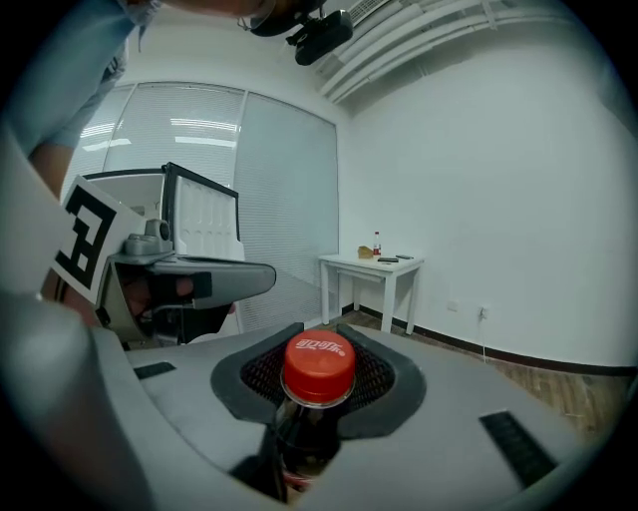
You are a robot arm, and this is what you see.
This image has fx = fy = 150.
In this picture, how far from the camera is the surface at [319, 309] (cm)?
160.3
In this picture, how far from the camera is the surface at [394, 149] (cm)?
131.8
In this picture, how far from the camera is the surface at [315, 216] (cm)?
154.7
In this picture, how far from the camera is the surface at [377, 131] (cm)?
144.0
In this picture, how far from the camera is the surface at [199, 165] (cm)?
89.9
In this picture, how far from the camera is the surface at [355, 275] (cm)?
123.3
